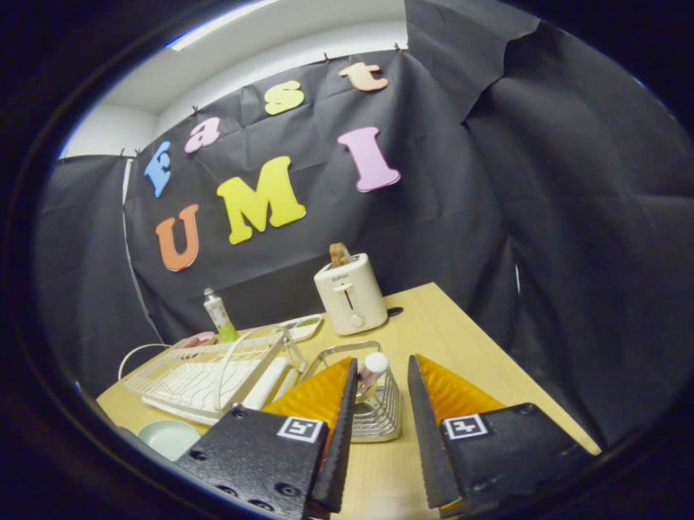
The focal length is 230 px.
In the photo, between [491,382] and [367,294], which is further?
[367,294]

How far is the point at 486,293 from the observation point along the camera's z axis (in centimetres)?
76.9

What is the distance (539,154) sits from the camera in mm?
385

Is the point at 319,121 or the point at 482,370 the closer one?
the point at 482,370

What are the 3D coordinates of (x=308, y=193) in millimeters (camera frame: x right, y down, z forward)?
(-153, -286, 846)

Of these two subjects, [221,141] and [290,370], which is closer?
[290,370]

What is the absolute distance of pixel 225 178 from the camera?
0.87 m

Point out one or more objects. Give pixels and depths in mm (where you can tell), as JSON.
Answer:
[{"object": "dish rack", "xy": [203, 375]}, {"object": "desk", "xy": [470, 339], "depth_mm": 276}, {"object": "light wire basket", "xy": [366, 404]}, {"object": "spoon", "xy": [374, 370]}]

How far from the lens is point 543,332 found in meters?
0.56

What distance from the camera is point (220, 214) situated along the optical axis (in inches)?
34.54

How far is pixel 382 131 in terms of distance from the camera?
2.611 ft

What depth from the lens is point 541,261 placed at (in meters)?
0.54

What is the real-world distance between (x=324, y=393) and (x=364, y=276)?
1.208ft

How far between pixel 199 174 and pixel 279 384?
1076 millimetres

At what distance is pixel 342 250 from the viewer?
55.2 centimetres

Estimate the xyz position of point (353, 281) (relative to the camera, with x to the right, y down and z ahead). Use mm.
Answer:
(12, 48, 456)

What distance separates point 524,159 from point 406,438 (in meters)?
0.77

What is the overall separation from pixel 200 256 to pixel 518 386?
1.12 metres
